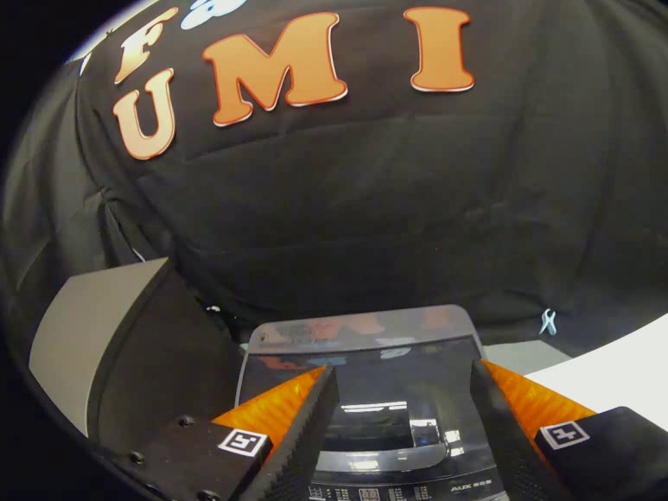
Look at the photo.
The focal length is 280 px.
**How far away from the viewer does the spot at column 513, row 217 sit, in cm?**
approximately 77.2 centimetres

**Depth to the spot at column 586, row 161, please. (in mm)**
approximately 573 millimetres

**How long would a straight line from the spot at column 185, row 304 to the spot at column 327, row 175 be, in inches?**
approximately 21.9 inches

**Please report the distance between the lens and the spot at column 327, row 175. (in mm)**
approximately 780 millimetres

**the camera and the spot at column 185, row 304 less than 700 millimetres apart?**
yes

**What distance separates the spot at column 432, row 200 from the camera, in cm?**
approximately 78.7 centimetres

